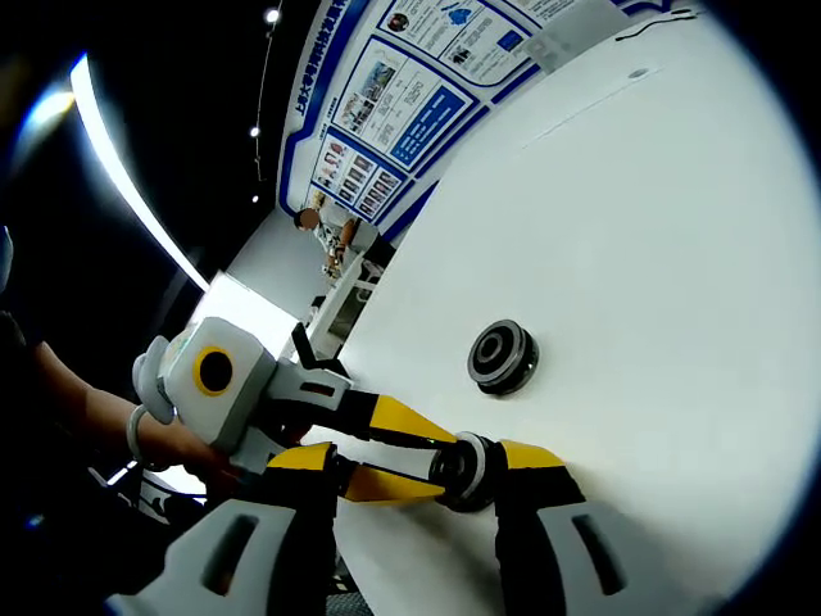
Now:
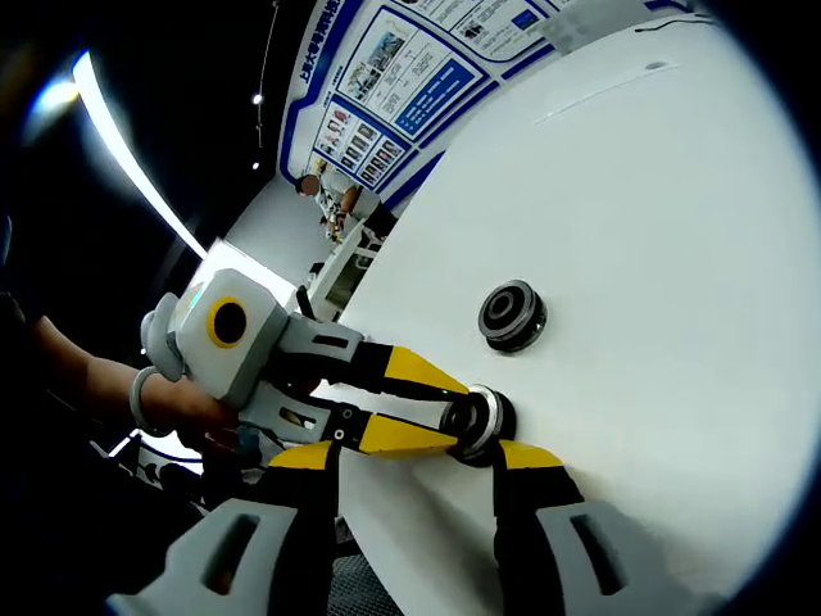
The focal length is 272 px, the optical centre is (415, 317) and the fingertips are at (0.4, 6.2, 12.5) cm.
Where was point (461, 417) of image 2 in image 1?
[449, 466]
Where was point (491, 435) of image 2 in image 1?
[481, 482]
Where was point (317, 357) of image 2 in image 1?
[304, 404]
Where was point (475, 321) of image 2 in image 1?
[464, 365]
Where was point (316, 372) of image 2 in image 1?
[304, 419]
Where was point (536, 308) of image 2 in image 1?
[527, 348]
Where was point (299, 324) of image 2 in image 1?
[287, 370]
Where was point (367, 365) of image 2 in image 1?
[353, 414]
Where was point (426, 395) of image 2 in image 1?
[414, 444]
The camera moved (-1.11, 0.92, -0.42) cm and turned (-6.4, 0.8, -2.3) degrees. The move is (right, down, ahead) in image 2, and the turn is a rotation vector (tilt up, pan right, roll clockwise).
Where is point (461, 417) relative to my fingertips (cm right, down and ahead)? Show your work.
Match in image 1: (449, 466)
Lens distortion: noticeable, but triangulation still works here
With the camera's turn undone = (449, 466) rotated by (6.4, -0.8, 2.3) degrees = (438, 430)
Parallax in x = 438 - 461 = -23 px
Pixels from centre = 438 - 415 = 23 px
Depth = (focal length * move right - pixels from centre * move ahead) / parallax = (272 * (-1.11) - 23 * (-0.42)) / (-23) = (-301.92 - (-9.66)) / (-23) = -292.26 / (-23) = 12.7 cm
Right of the camera ~ 2.3 cm
Down from the camera ~ 5.0 cm
From the fingertips = (right, down, depth) - fingertips = (2.3, 5.0, 12.7) - (0.4, 6.2, 12.5) = (1.9, -1.2, 0.2) cm
Would closing now pinch that exact spot? maybe
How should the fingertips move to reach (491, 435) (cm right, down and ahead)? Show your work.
Match in image 1: (481, 482)
Lens distortion: noticeable, but triangulation still works here
With the camera's turn undone = (481, 482) rotated by (6.4, -0.8, 2.3) degrees = (468, 445)
Parallax in x = 468 - 491 = -23 px
Pixels from centre = 468 - 415 = 53 px
Depth = (focal length * move right - pixels from centre * move ahead) / parallax = (272 * (-1.11) - 53 * (-0.42)) / (-23) = (-301.92 - (-22.26)) / (-23) = -279.66 / (-23) = 12.2 cm
Right of the camera ~ 3.8 cm
Down from the camera ~ 5.8 cm
From the fingertips = (right, down, depth) - fingertips = (3.8, 5.8, 12.2) - (0.4, 6.2, 12.5) = (3.4, -0.4, -0.3) cm
Would closing now pinch that exact spot? maybe
